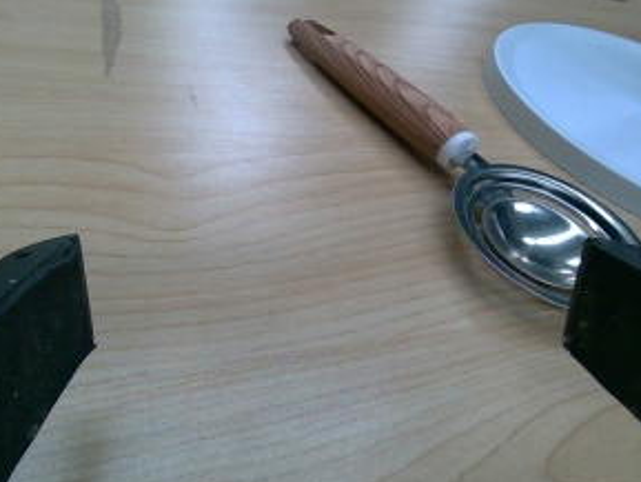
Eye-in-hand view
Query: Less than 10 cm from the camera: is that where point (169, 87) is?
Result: No
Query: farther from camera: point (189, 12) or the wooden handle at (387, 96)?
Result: Point (189, 12)
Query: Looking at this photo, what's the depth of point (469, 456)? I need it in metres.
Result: 0.127 m
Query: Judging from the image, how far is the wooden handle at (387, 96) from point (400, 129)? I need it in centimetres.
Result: 1.6 cm
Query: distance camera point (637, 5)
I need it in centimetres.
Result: 49.6 cm
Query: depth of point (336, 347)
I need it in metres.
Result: 0.138 m
